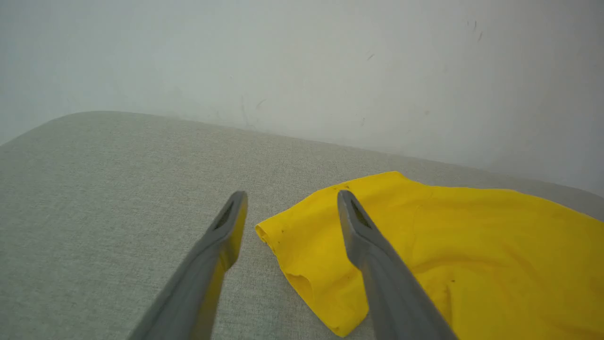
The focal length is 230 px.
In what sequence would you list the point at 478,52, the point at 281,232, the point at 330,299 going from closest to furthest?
the point at 330,299
the point at 281,232
the point at 478,52

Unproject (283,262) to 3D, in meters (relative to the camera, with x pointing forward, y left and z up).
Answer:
(0.177, 0.012, -0.075)

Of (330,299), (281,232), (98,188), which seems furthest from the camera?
(98,188)

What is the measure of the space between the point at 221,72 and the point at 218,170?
278 millimetres

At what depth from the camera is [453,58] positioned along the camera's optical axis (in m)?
0.42

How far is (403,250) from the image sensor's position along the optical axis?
201mm

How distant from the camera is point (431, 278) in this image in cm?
17.7

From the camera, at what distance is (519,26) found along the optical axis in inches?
14.90

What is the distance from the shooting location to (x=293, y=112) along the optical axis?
0.51 metres

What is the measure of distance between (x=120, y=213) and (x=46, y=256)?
0.186ft

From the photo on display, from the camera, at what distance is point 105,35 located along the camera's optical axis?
432 millimetres

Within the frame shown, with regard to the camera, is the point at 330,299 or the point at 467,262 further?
the point at 467,262

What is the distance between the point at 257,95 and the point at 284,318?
0.42 m

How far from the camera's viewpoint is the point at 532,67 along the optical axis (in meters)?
0.42

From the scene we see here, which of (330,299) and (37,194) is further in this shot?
(37,194)

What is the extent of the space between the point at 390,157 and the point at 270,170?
21.2cm

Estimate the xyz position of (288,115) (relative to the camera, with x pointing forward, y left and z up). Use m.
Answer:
(0.514, 0.025, 0.106)

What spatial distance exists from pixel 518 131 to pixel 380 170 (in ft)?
1.37

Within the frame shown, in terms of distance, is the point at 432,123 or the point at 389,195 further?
the point at 432,123

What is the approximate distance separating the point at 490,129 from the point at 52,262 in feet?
2.34

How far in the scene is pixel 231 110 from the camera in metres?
0.52

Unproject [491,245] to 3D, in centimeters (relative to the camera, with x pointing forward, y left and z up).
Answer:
(21.9, -18.7, -7.9)

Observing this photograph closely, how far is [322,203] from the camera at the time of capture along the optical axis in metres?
0.22
